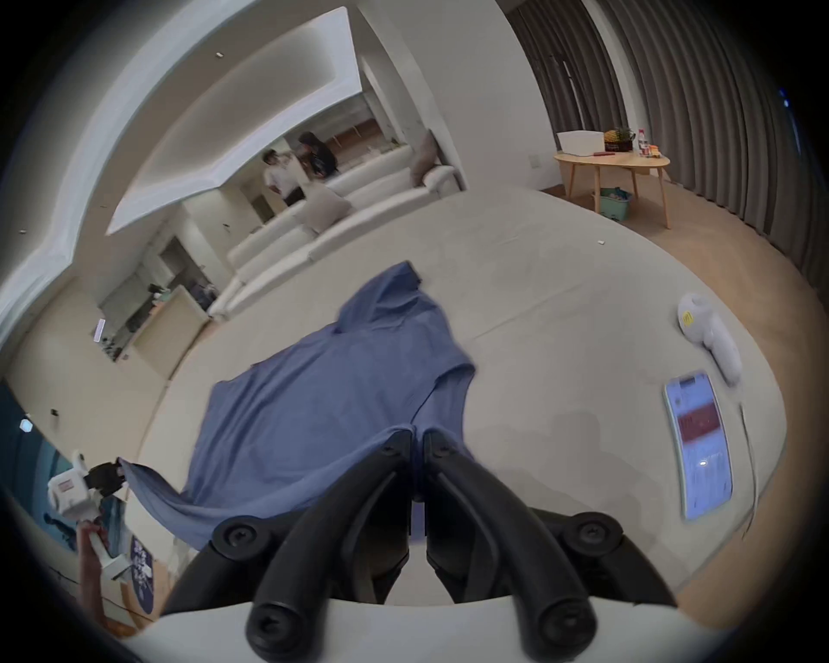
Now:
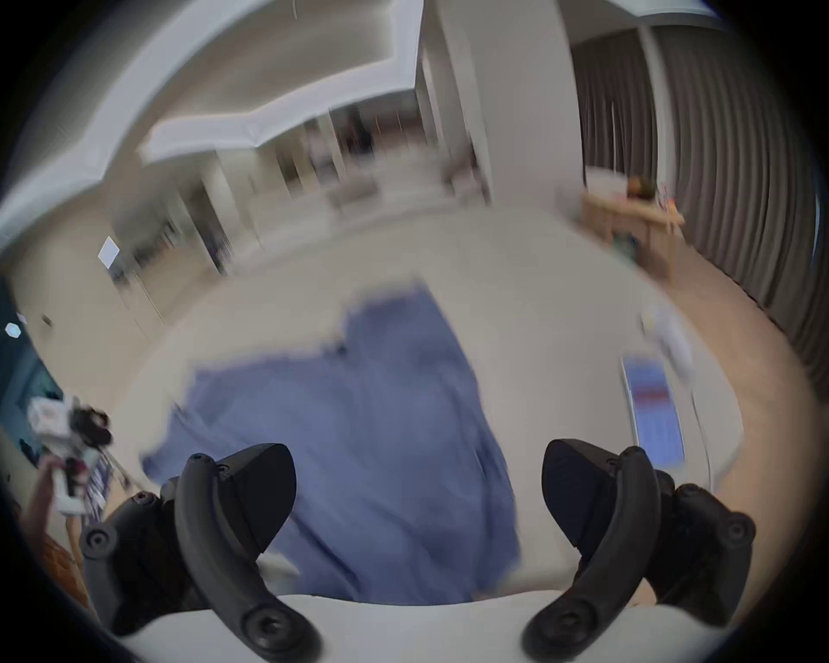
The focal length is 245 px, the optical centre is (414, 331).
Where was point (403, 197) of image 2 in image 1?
[374, 205]
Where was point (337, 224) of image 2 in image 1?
[315, 248]
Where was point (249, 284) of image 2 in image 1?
[234, 338]
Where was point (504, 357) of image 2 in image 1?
[527, 413]
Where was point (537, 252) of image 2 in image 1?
[535, 243]
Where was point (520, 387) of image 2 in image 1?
[553, 455]
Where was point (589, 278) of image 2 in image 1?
[607, 266]
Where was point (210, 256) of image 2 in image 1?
[201, 306]
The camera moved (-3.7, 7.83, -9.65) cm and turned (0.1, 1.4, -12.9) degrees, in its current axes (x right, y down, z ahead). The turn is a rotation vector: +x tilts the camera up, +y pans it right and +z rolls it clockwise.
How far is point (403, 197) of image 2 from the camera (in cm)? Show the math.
In image 1: (374, 205)
Lens distortion: too large to triangulate
Depth ≈ 220.6 cm
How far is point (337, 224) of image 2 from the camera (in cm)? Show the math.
In image 1: (315, 248)
Lens distortion: too large to triangulate
Depth ≈ 228.9 cm
